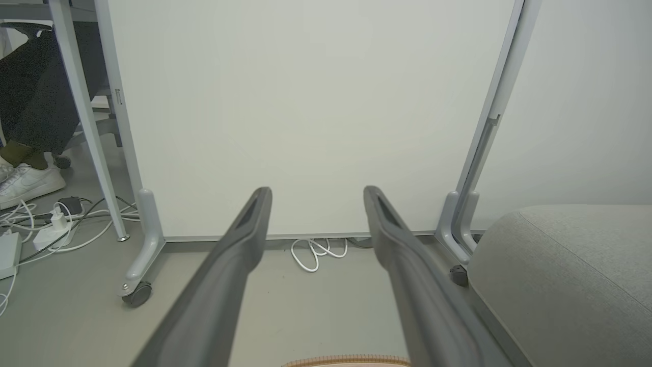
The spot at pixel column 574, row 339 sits 0.38 m from the camera.
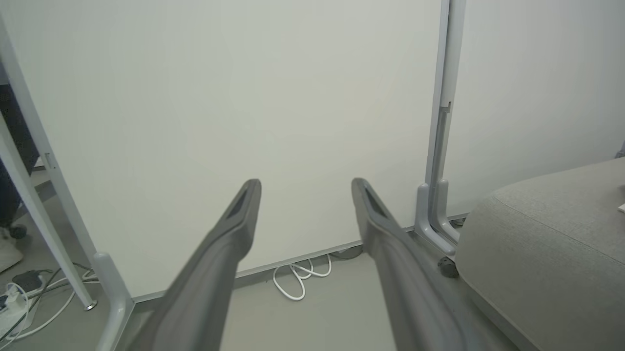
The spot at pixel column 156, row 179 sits 0.56 m from the camera.
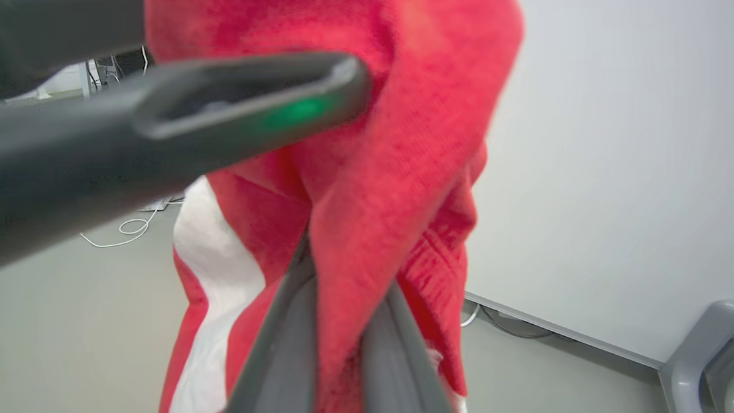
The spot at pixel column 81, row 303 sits 0.69 m from the camera.
